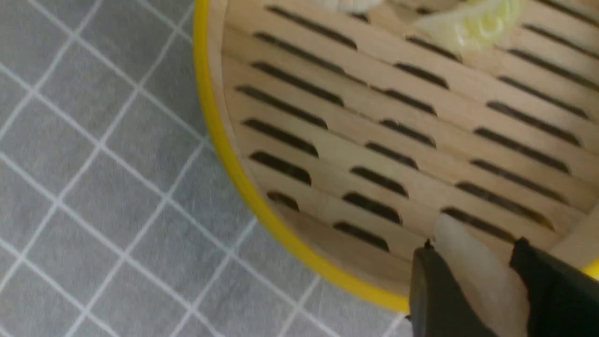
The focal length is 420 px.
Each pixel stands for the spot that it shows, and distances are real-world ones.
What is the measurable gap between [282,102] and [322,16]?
47mm

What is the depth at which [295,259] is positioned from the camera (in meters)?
0.244

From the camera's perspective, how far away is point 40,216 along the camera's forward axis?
24.9 centimetres

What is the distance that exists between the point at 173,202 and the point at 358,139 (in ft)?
0.369

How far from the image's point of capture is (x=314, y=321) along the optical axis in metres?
0.243

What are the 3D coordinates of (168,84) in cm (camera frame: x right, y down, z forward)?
(-8.1, -5.3, 24.5)

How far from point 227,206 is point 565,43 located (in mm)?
198

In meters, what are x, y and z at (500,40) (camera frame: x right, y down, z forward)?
(0.096, -0.068, 0.213)

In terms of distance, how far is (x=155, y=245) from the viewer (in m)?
0.246

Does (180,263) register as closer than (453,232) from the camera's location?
No

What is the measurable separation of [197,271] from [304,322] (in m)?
0.068

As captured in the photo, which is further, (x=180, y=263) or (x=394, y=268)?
(x=180, y=263)

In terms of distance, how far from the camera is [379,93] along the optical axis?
21.5cm

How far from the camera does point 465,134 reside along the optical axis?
21.2 centimetres

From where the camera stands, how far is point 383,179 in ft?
0.713

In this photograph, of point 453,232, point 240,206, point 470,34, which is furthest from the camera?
point 240,206

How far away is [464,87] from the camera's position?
0.212 m

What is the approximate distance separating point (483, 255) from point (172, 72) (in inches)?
7.86

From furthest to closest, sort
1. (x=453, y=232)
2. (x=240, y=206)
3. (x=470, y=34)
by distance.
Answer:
(x=240, y=206), (x=470, y=34), (x=453, y=232)

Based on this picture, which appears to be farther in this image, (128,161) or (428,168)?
(128,161)

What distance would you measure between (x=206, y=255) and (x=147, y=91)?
0.101 meters

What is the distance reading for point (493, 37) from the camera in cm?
19.8

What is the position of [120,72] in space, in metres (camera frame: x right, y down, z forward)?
(-0.108, -0.060, 0.246)
